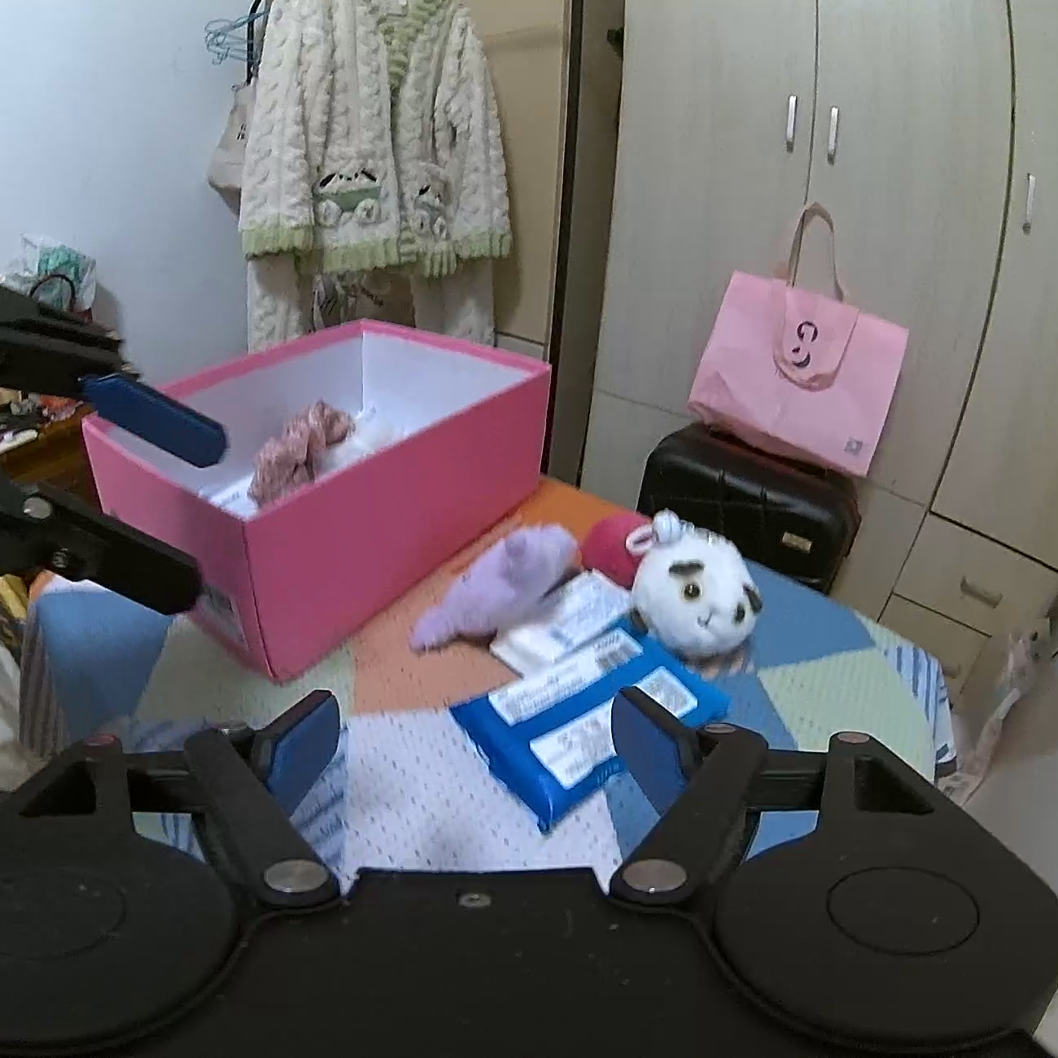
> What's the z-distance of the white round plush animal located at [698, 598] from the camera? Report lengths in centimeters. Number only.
31.9
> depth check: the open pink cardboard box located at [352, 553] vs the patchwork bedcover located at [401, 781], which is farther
open pink cardboard box
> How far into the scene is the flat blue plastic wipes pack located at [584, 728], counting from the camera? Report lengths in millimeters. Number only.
291
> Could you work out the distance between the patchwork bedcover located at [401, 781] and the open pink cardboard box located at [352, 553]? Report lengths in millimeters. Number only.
124
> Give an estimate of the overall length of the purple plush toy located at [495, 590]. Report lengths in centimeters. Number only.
10.0
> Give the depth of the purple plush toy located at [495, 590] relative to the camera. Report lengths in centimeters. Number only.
31.5
